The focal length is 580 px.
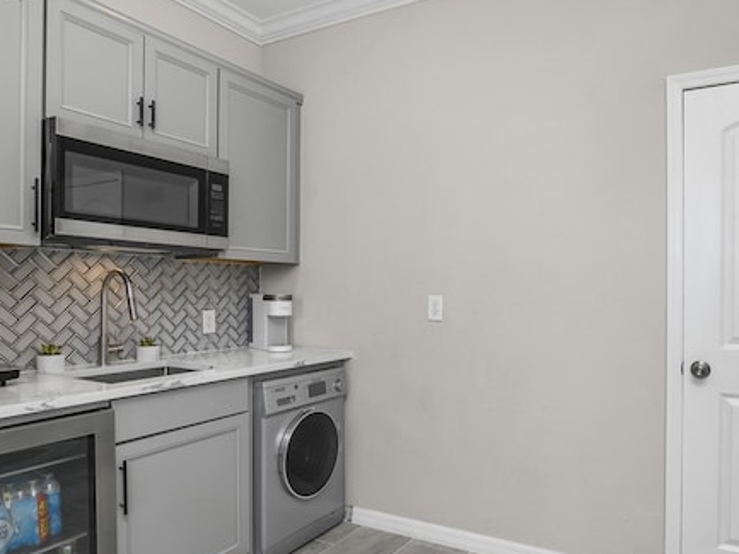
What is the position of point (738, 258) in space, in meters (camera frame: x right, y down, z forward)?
(1.42, -0.07, 2.11)

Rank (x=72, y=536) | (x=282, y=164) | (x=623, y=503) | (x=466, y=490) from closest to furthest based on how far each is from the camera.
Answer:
(x=72, y=536) < (x=623, y=503) < (x=466, y=490) < (x=282, y=164)

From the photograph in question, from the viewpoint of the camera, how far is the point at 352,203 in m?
3.16

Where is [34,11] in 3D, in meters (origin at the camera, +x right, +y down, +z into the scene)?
(-1.15, -0.93, 2.18)

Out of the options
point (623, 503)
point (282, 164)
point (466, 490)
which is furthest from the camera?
point (282, 164)

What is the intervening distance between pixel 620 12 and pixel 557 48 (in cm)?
29

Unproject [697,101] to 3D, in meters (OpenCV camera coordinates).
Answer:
(1.29, -0.69, 2.19)

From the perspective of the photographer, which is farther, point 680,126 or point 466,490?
point 466,490

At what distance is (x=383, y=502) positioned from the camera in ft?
9.86

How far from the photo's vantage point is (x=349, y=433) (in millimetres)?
3139

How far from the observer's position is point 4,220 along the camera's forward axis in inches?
82.4

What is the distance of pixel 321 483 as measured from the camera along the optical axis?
9.57 feet

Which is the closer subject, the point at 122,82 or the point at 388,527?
the point at 122,82

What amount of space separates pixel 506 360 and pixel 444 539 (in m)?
0.94

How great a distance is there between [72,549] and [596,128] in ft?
8.17

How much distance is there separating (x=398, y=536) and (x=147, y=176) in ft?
6.73

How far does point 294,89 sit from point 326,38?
0.34 metres

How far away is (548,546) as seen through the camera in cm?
251

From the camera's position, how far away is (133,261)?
2905 mm

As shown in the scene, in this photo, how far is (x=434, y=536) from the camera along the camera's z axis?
2.82 metres

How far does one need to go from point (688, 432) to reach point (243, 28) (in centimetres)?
309

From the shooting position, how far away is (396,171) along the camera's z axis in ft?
9.87

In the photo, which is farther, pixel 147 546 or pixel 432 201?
pixel 432 201
